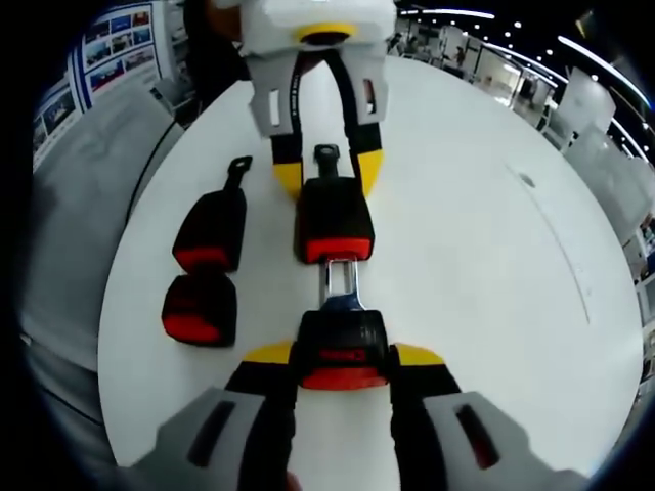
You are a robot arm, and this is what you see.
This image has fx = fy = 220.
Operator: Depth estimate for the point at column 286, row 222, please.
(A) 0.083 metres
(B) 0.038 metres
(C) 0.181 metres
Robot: C
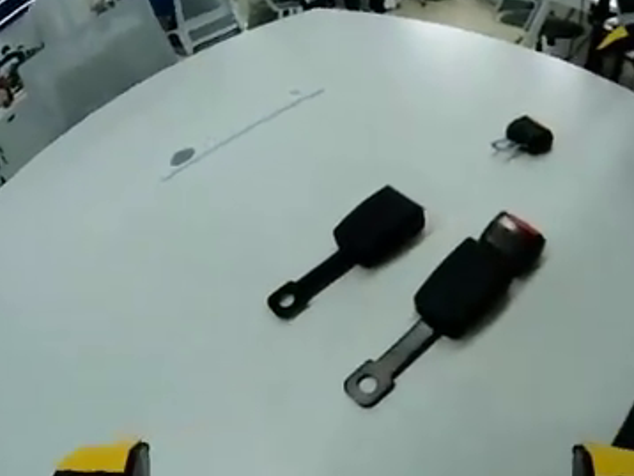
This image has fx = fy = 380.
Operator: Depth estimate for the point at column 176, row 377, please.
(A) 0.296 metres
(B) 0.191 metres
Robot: A
